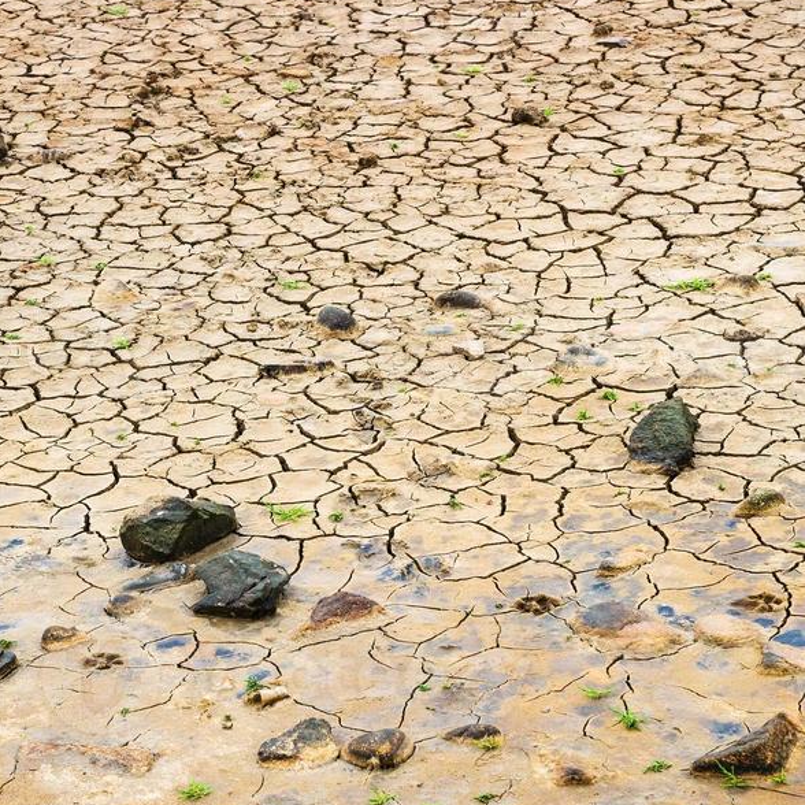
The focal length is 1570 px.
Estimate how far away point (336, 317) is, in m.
5.289
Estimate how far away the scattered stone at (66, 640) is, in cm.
379.9
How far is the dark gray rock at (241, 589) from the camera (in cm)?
390.2
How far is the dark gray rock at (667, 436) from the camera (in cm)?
434.0
